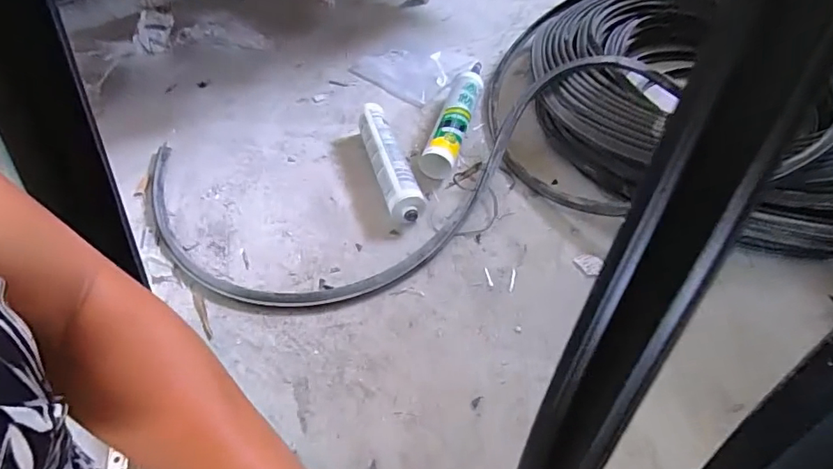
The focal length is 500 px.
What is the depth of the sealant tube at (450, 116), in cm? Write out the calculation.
Opposite edges: (480, 62), (431, 178)
Physical size ≈ 20.1 cm
Apparent size = √((480 − 431)² + (178 − 62)²) = 126 px
Depth = focal length × physical size / apparent size = 500 × 20.1 / 126 = 79.8 cm
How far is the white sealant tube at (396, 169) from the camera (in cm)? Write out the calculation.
Opposite edges: (363, 107), (415, 221)
Physical size ≈ 18.1 cm
Apparent size = √((415 − 363)² + (221 − 107)²) = 125 px
Depth = focal length × physical size / apparent size = 500 × 18.1 / 125 = 72.4 cm
